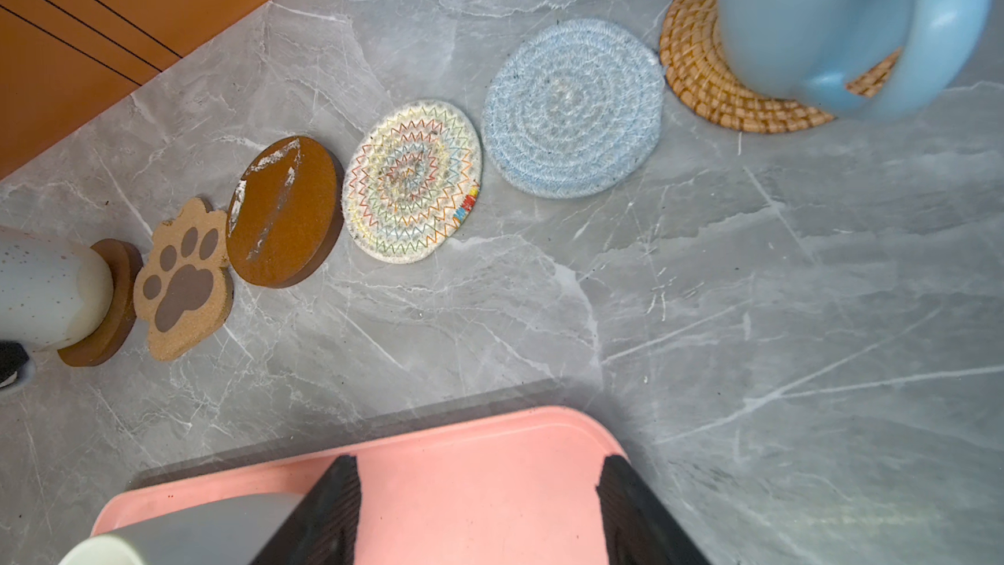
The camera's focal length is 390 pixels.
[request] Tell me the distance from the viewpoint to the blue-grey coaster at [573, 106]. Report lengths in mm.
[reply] about 224 mm
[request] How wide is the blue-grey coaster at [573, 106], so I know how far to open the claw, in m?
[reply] about 0.103 m
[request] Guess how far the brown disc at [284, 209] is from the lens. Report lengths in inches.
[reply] about 11.3 in
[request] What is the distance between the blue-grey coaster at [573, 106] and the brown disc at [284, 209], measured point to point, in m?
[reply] about 0.213 m
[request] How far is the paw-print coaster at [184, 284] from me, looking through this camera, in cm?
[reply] about 31.6 cm
